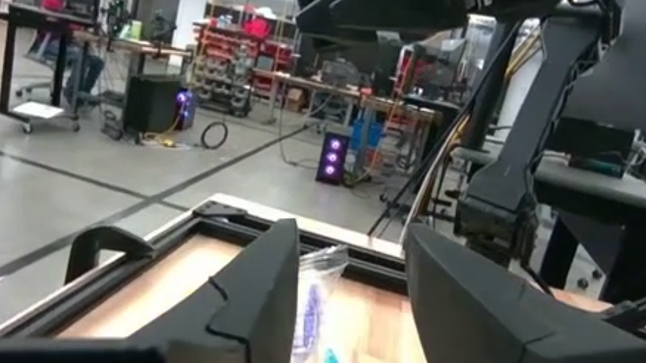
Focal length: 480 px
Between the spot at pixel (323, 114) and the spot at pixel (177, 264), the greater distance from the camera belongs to the spot at pixel (323, 114).
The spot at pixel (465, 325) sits 3.1 inches from the camera.
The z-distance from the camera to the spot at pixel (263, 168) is 169.0 inches.
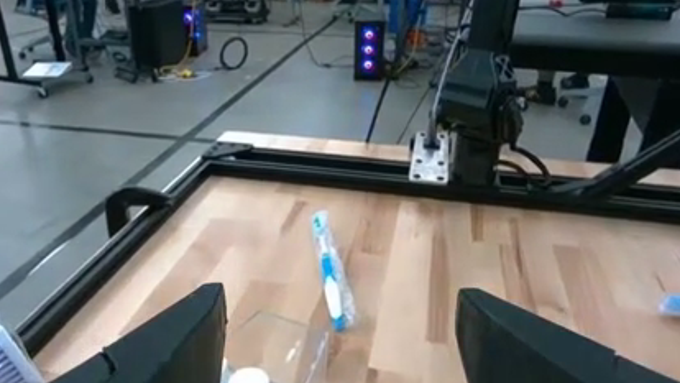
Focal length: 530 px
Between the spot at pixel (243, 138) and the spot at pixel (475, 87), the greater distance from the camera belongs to the spot at pixel (243, 138).
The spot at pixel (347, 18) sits 243.0 inches from the camera.
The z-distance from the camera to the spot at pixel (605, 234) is 25.3 inches.
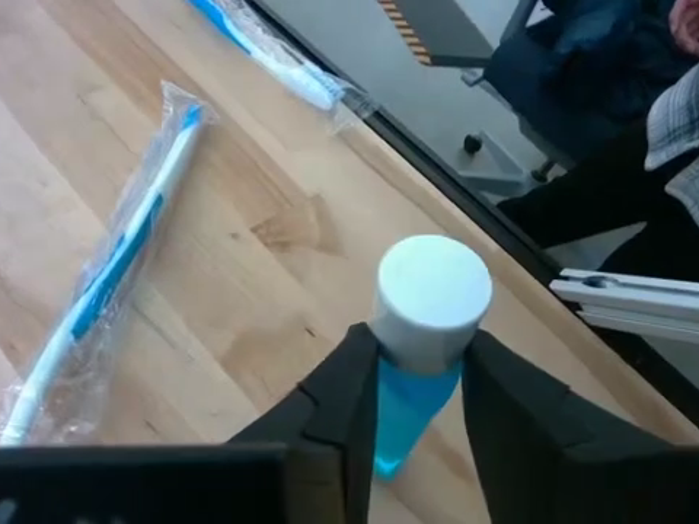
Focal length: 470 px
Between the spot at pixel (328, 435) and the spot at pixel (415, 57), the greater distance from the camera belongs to the spot at pixel (415, 57).
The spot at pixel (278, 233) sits 7.7 inches from the camera.
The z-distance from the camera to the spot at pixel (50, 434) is 5.2 inches.
